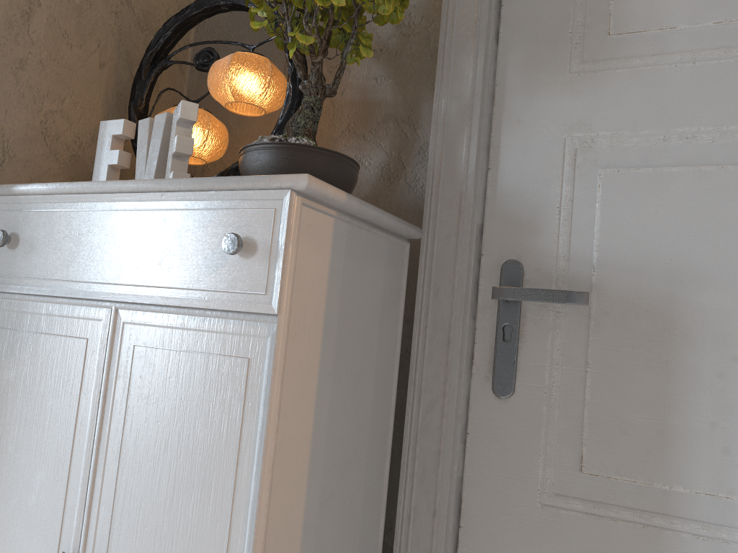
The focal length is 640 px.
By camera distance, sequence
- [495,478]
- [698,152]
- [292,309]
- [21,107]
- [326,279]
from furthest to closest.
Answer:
[21,107], [495,478], [698,152], [326,279], [292,309]

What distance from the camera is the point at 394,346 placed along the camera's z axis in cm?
106

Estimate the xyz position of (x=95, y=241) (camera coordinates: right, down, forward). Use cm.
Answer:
(-44, -5, 94)

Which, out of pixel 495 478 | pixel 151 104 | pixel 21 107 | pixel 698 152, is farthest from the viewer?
pixel 151 104

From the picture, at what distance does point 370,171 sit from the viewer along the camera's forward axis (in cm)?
124

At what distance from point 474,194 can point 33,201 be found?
0.71m

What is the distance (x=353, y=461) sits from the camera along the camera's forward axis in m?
0.95

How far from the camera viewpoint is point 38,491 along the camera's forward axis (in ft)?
3.05

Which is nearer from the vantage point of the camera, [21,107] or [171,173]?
[171,173]

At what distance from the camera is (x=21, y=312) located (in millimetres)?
997

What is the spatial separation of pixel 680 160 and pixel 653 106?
0.10 m

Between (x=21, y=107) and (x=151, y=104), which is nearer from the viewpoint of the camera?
(x=21, y=107)

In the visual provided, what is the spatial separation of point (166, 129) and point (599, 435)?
0.84 meters

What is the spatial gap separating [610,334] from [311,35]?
0.66m

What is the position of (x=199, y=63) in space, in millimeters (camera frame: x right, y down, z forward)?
(-383, -415, 1239)

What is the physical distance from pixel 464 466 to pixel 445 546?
13cm

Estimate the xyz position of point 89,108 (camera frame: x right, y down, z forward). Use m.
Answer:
(-0.61, -0.33, 1.26)

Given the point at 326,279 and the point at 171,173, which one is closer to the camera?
the point at 326,279

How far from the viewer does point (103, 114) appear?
1.29 meters

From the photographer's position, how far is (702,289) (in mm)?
943

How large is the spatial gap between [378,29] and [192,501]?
93 cm

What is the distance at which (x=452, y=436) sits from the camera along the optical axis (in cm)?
104

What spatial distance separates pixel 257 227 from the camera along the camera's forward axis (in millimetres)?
810
